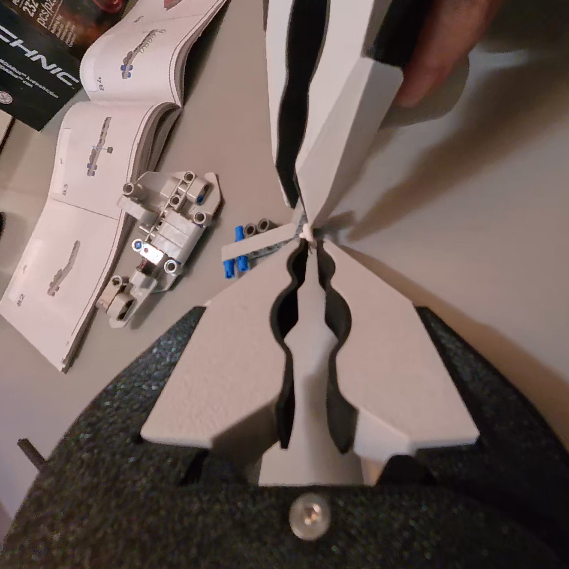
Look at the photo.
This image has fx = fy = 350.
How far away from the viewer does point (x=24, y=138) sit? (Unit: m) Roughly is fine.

0.39

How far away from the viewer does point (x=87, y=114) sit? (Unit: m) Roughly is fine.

0.29

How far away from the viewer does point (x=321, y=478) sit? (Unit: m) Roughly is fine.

0.14

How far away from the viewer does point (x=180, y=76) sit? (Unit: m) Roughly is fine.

0.24

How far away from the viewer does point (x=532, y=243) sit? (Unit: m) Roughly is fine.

0.11

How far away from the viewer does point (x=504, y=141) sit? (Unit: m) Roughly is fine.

0.13

